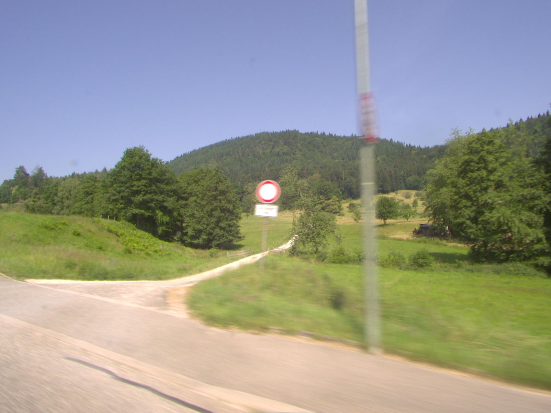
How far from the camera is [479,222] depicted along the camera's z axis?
111 ft

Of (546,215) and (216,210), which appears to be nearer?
(546,215)

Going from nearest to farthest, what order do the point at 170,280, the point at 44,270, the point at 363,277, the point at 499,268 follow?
1. the point at 44,270
2. the point at 170,280
3. the point at 363,277
4. the point at 499,268

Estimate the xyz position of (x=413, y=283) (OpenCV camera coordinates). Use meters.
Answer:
(10.58, 5.70, 25.63)

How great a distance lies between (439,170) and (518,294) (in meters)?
42.9

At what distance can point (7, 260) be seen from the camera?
33.5 feet

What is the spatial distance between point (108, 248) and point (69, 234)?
3.18 metres

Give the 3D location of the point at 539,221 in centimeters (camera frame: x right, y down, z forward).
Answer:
(2478, 133, 3119)

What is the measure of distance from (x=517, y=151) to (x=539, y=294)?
19.5m

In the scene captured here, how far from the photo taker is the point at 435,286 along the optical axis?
2454 cm

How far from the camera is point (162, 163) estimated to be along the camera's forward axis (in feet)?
249

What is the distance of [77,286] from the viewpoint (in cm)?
782

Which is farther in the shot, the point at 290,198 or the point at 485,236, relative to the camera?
the point at 290,198

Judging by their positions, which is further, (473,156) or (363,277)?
(473,156)

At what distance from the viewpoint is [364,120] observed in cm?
389

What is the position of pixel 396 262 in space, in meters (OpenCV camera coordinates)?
(14.09, 6.22, 38.93)

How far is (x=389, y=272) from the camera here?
3456cm

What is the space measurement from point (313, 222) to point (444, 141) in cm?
3223

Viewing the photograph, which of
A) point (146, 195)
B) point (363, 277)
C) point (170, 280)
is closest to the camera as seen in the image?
point (170, 280)

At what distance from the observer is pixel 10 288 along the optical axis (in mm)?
7383

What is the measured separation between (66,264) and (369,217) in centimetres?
1047

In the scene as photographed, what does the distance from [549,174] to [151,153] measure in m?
68.0

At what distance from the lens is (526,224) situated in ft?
103
